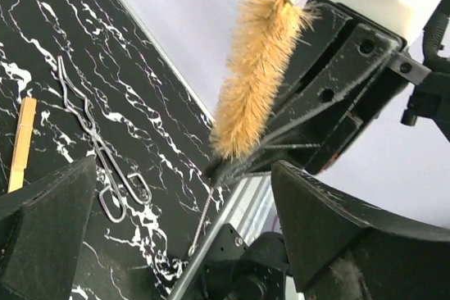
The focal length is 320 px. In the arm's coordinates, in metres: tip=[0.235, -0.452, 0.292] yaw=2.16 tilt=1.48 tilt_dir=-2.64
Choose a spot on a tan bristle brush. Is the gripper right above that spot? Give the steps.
Tan bristle brush: at (272, 21)
Going straight down, the gripper lands at: (9, 256)
Gap right in the picture ~ -0.014 m, after correcting for the viewing angle (in raw pixels, the point is right of the landing spot)
Gap up in the picture ~ 0.031 m
Picture right, in the arm's axes = (cos(yaw), sin(yaw)) = (cos(2.16), sin(2.16)) = (-0.556, 0.831)
Picture up, in the arm's axes = (-sin(yaw), cos(yaw)) = (-0.831, -0.556)
Move = gap right * picture right + gap up * picture up = -0.014 * (-0.556, 0.831) + 0.031 * (-0.831, -0.556) = (-0.018, -0.029) m
Target = tip + move = (0.235, -0.452) + (-0.018, -0.029) = (0.217, -0.481) m
Distance to move = sqrt((-0.018)**2 + (-0.029)**2) = 0.034 m
Lined up (within 0.02 m)? 0.034 >= 0.02, so no
